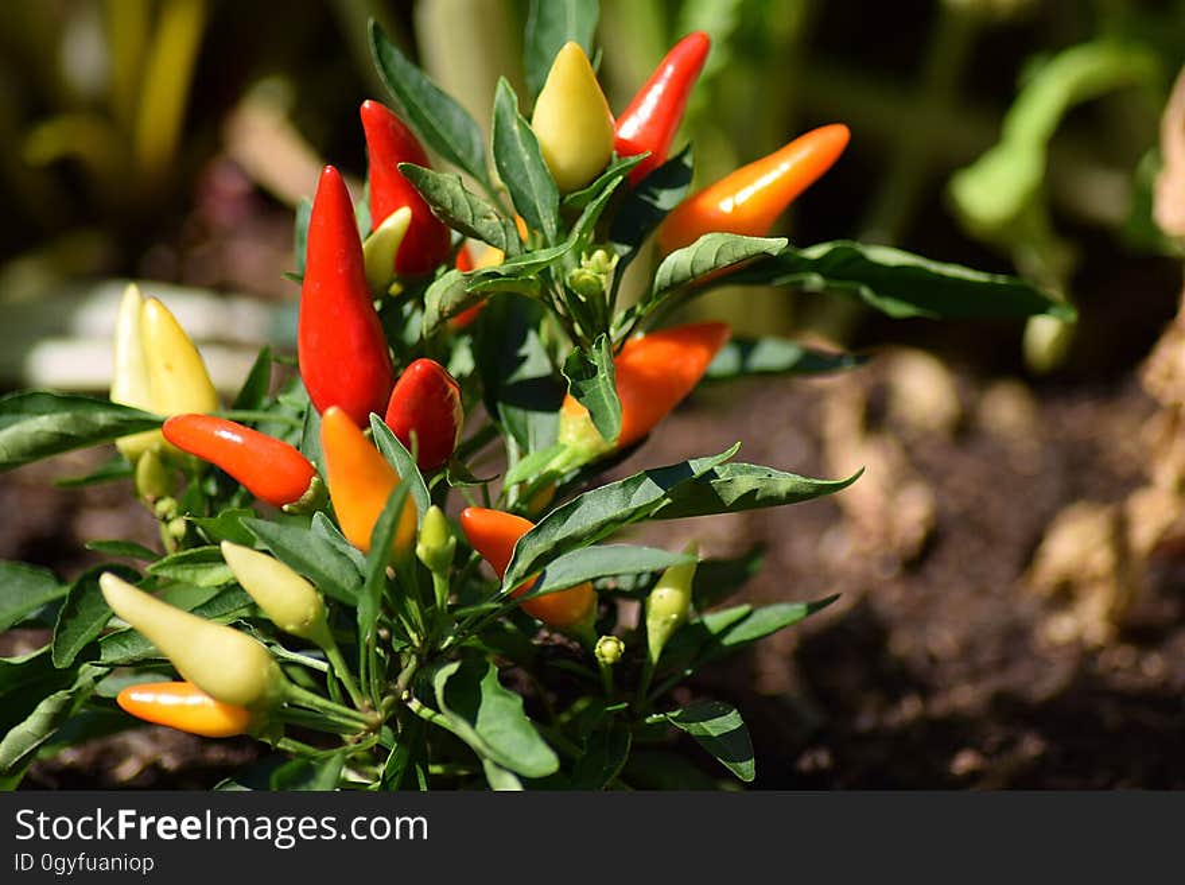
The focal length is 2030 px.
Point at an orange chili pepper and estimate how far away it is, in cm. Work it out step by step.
Position in the image: (754, 190)
Edge pixels: (659, 245), (849, 136)
Apparent size = √((849 - 659)² + (245 - 136)²) = 219 px
True size ≈ 3.6 cm
Distance from the camera = focal length · true size / apparent size = 2030 · 3.6 / 219 = 33.4 cm
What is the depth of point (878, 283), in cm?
35.0
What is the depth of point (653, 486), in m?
0.305
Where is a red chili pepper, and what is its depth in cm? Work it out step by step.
Position in the image: (340, 311)
Edge pixels: (326, 166), (356, 422)
Apparent size = √((356 - 326)² + (422 - 166)²) = 258 px
True size ≈ 4.0 cm
Distance from the camera = focal length · true size / apparent size = 2030 · 4.0 / 258 = 31.5 cm
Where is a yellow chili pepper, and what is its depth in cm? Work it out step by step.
Position in the image: (572, 120)
Edge pixels: (568, 42), (577, 189)
Apparent size = √((577 - 568)² + (189 - 42)²) = 147 px
True size ≈ 2.3 cm
Distance from the camera = focal length · true size / apparent size = 2030 · 2.3 / 147 = 31.8 cm
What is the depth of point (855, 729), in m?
0.417
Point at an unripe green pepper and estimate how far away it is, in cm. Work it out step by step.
Position in the image: (201, 648)
Edge pixels: (98, 582), (283, 699)
Apparent size = √((283 - 98)² + (699 - 582)²) = 219 px
True size ≈ 3.1 cm
Distance from the camera = focal length · true size / apparent size = 2030 · 3.1 / 219 = 28.7 cm
